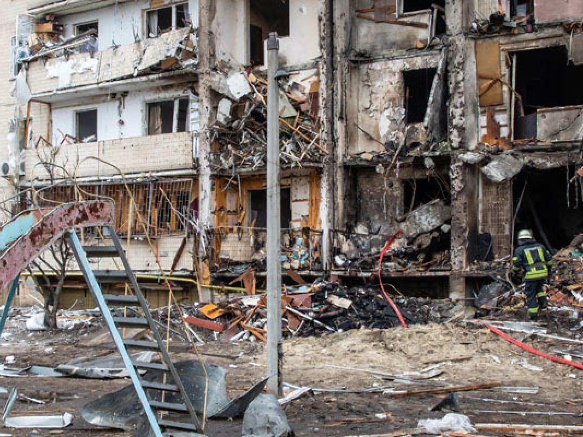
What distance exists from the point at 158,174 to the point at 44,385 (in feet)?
44.5

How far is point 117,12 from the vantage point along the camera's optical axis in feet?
87.4

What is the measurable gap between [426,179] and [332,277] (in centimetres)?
406

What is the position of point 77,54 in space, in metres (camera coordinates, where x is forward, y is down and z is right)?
(26.01, -4.86, -6.34)

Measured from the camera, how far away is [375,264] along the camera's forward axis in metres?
21.9

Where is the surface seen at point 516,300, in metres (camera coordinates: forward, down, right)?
(18.45, 1.64, 4.47)

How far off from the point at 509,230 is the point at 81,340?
10.4m

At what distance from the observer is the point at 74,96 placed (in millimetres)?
27025

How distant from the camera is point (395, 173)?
2324 cm

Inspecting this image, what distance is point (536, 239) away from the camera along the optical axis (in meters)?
22.7

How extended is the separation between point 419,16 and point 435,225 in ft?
17.7

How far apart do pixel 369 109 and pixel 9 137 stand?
1163 cm

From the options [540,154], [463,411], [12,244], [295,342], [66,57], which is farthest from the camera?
[66,57]

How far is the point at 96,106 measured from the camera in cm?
2707

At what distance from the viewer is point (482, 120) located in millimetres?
21782

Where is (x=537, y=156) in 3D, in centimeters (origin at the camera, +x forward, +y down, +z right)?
(2105, -142, 559)

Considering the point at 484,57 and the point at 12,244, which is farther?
the point at 484,57

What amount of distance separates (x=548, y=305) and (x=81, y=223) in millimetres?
12852

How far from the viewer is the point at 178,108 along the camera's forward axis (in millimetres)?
25681

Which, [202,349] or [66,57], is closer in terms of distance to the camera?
[202,349]

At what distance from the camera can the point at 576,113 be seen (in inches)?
818

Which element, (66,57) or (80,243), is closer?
(80,243)

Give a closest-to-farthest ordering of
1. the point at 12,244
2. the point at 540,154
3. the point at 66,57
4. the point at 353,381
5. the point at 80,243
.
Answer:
the point at 12,244 < the point at 80,243 < the point at 353,381 < the point at 540,154 < the point at 66,57
